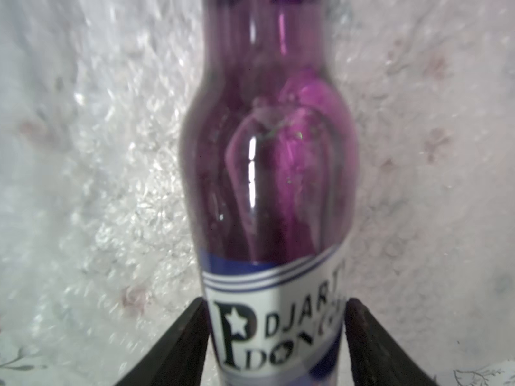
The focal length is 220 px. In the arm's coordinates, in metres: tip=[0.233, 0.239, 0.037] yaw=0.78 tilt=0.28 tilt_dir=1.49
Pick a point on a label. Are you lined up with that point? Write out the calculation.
Label: at (261, 353)
Going straight down, the gripper lands at: (268, 274)
Offset right in the image: about -0.011 m
Offset up in the image: about 0.012 m, after correcting for the viewing angle (in raw pixels, the point is below the landing spot)
Image right, in the arm's axes = (cos(yaw), sin(yaw)) = (cos(0.78), sin(0.78)) = (0.711, 0.703)
Image up, in the arm's axes = (-sin(yaw), cos(yaw)) = (-0.703, 0.711)
Move = offset right * image right + offset up * image up = -0.011 * (0.711, 0.703) + 0.012 * (-0.703, 0.711) = (-0.016, 0.001) m
Goal = tip + move = (0.233, 0.239) + (-0.016, 0.001) = (0.217, 0.240) m
Length of the move = sqrt((-0.016)^2 + 0.001^2) = 0.016 m
Lined up (within 0.02 m)? 0.016 < 0.02, so yes
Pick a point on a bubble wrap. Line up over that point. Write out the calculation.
Bubble wrap: at (463, 79)
Going straight down, the gripper lands at: (268, 274)
Offset right in the image: about 0.096 m
Offset up in the image: about 0.095 m
Image right, in the arm's axes = (cos(yaw), sin(yaw)) = (cos(0.78), sin(0.78)) = (0.711, 0.703)
Image up, in the arm's axes = (-sin(yaw), cos(yaw)) = (-0.703, 0.711)
Move = offset right * image right + offset up * image up = 0.096 * (0.711, 0.703) + 0.095 * (-0.703, 0.711) = (0.001, 0.135) m
Goal = tip + move = (0.233, 0.239) + (0.001, 0.135) = (0.234, 0.374) m
Length of the move = sqrt(0.001^2 + 0.135^2) = 0.135 m
Lined up before moving (within 0.02 m)? 0.135 >= 0.02, so no
